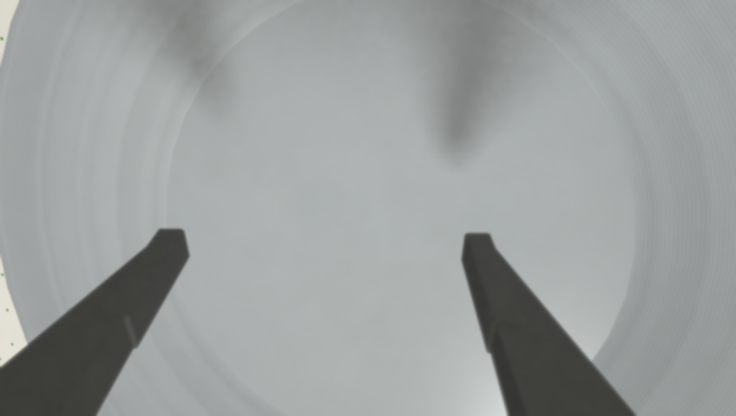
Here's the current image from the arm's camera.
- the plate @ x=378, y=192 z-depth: 14.1 cm
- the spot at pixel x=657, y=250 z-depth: 12.4 cm
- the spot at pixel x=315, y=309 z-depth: 15.3 cm
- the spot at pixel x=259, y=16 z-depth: 13.9 cm
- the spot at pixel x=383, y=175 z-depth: 14.0 cm
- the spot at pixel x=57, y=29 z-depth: 14.1 cm
